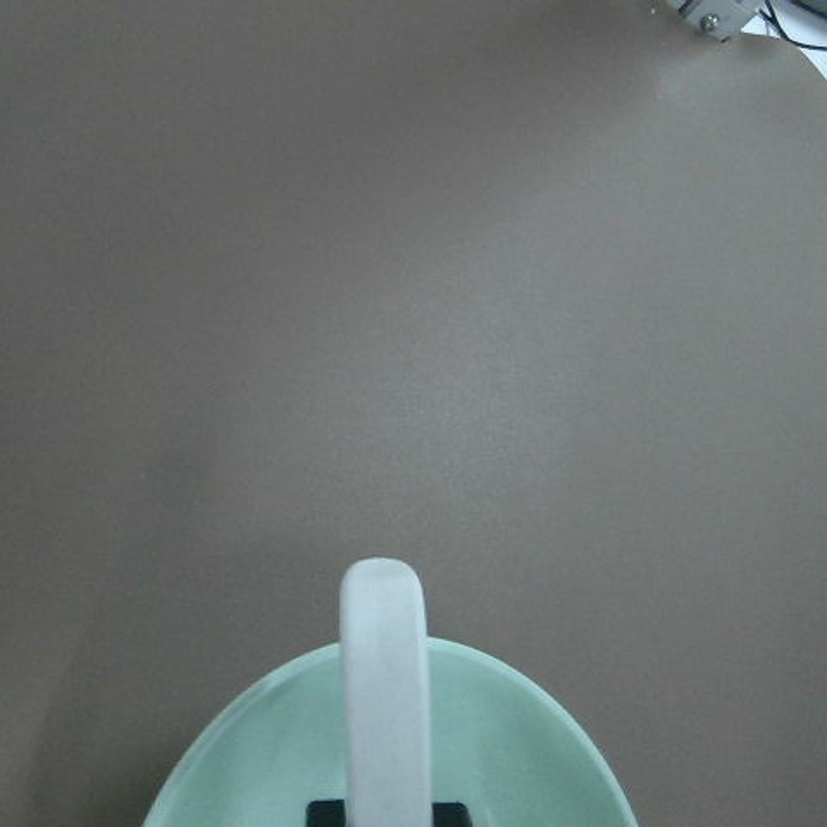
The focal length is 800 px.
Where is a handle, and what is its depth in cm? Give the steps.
Position in the image: (383, 615)
Opposite edges: (345, 694), (428, 691)
Size in the image = sqrt((428 - 345)^2 + (694 - 691)^2) = 83 px
True size: about 1.3 cm
Distance = focal length * true size / size in the image = 800 * 1.3 / 83 = 12.5 cm
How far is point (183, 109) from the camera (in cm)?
30.7
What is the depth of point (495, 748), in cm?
23.7
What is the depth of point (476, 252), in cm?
33.3
